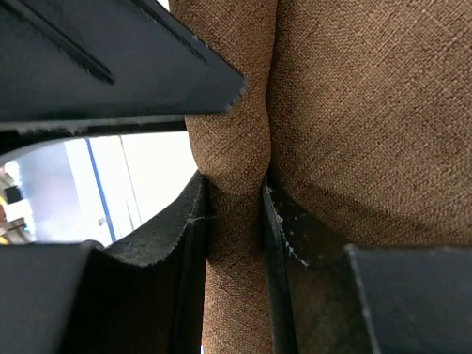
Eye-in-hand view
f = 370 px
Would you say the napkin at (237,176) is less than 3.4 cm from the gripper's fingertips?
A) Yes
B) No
A)
